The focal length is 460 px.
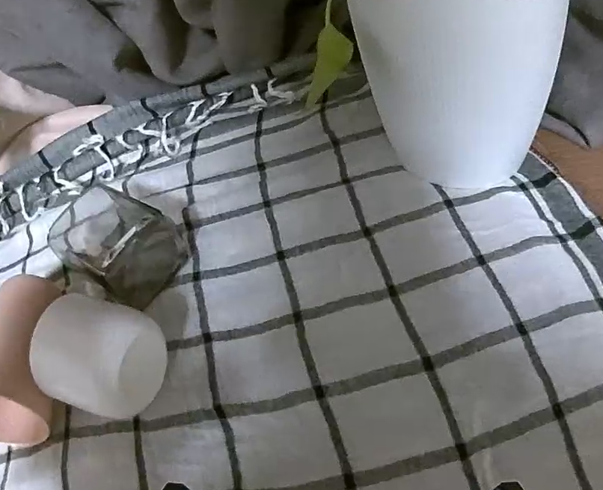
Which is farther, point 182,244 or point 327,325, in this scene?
point 182,244

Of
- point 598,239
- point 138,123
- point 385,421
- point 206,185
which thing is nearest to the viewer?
point 385,421

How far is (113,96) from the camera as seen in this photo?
1.400 ft

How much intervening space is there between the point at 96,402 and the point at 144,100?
0.310 m

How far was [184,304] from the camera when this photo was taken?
308 millimetres

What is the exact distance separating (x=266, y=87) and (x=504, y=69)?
9.80 inches

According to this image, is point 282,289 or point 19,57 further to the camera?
point 19,57

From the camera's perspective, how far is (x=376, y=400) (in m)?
0.232

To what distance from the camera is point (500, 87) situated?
24.9 centimetres

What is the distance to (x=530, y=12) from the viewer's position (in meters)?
0.206

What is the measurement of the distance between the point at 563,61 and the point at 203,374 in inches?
14.71

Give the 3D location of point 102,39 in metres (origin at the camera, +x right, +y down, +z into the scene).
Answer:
(-0.178, -0.197, 0.363)

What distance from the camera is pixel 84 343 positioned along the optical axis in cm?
23.1

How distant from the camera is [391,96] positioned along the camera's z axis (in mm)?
295

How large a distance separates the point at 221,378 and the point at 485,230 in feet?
0.640

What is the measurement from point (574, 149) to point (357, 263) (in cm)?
22.3

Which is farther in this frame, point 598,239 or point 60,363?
point 598,239

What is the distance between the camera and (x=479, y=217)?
30.1cm

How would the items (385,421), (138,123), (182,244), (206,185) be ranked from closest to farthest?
(385,421) → (182,244) → (206,185) → (138,123)

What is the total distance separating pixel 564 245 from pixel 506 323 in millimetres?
77

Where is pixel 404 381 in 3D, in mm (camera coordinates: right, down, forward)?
(55, 72, 236)

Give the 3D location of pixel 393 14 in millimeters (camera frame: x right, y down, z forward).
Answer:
(46, -130, 229)

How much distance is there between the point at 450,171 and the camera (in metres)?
0.317
